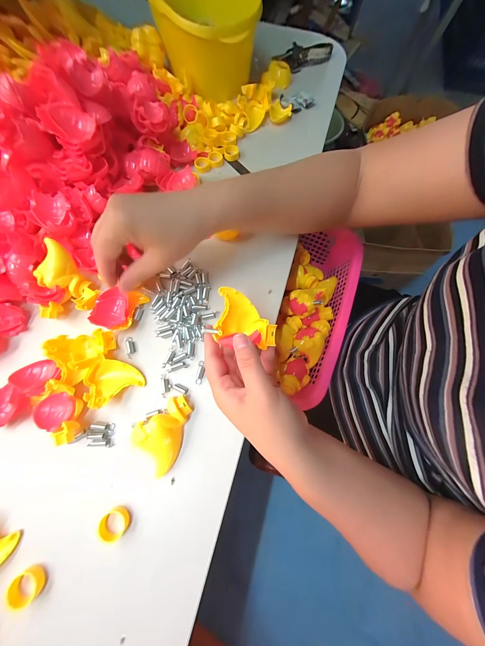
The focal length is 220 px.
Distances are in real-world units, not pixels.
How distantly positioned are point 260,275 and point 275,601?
132.8 cm

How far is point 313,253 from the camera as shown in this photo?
47.7 centimetres

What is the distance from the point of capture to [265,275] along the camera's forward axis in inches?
12.09

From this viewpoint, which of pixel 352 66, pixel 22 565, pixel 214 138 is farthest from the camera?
pixel 352 66

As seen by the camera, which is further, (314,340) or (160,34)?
(160,34)

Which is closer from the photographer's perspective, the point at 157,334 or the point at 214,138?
the point at 157,334

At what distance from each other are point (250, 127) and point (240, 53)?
0.376 ft

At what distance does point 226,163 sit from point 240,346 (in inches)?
13.74

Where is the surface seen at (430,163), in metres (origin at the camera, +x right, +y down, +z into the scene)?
(0.189, -0.161, 0.219)

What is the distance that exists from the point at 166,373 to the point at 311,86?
600 mm

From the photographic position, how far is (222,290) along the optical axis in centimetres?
22.8

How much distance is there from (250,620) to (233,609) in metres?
0.071

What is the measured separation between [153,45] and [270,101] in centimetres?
23.8

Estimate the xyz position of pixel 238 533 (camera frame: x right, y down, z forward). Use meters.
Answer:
(-0.017, 0.984, 1.017)

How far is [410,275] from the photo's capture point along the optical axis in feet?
2.991

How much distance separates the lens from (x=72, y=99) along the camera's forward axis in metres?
0.254

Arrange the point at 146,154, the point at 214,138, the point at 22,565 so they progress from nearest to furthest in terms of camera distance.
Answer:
the point at 22,565 → the point at 146,154 → the point at 214,138

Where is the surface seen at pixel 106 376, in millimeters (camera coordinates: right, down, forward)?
(-162, 63, 259)

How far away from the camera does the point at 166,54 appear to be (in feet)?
1.368

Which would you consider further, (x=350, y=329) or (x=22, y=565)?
(x=350, y=329)

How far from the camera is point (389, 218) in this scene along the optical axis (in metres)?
0.276

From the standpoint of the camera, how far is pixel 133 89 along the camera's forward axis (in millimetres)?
322

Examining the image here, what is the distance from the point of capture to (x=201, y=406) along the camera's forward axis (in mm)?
262
